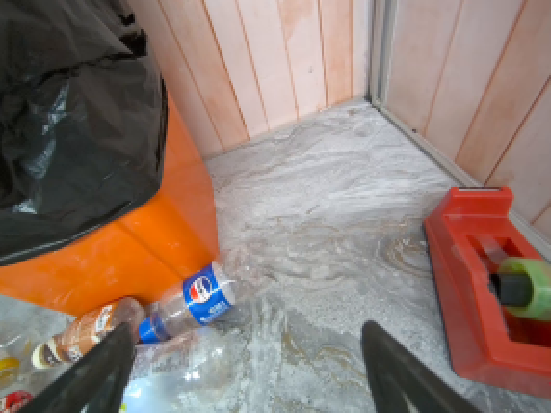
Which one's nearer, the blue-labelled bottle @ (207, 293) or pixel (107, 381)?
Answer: pixel (107, 381)
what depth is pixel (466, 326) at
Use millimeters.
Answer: 203
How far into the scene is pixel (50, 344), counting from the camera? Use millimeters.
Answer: 271
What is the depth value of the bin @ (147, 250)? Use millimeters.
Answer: 235
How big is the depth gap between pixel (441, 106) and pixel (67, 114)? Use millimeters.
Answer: 276
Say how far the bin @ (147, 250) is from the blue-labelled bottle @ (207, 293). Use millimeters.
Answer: 79
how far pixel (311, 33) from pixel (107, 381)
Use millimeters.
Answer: 524
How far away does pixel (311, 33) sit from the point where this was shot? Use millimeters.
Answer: 435
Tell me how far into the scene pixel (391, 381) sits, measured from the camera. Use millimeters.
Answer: 84
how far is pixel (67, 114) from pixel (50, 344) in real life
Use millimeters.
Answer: 316
